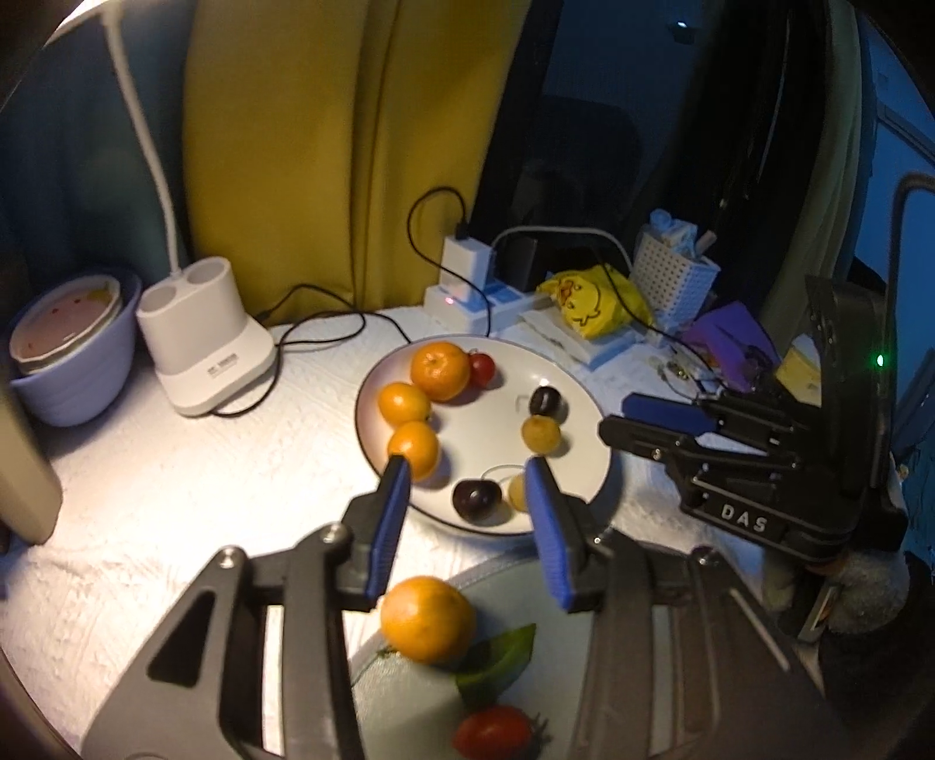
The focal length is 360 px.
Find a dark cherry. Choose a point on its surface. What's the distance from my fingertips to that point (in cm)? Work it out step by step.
Where the fingertips would meet: at (464, 471), depth ≈ 13.1 cm
Dark cherry: at (477, 498), depth ≈ 18.8 cm
Ahead = object depth - fingertip depth = 18.8 - 13.1 = 5.7 cm
Right of the fingertips ≈ 0.7 cm
Down from the fingertips ≈ 3.1 cm
Distance = sqrt(ahead^2 + right^2 + down^2) = sqrt(5.7^2 + 0.7^2 + 3.1^2) = 6.5 cm
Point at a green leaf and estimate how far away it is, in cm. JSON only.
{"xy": [497, 658], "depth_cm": 13.9}
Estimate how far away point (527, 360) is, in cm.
30.5
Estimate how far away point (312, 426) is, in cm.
23.8
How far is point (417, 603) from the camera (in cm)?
12.6
